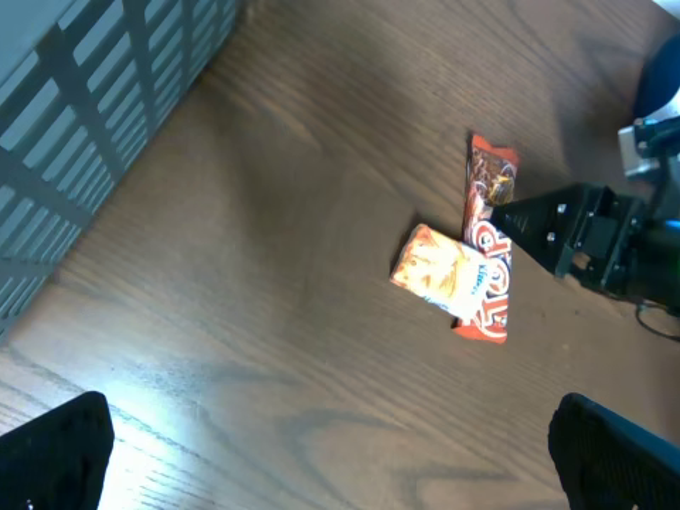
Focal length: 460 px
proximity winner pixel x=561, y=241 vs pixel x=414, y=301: pixel x=561, y=241
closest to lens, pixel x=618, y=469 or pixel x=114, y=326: pixel x=618, y=469
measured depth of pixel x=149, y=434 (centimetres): 33
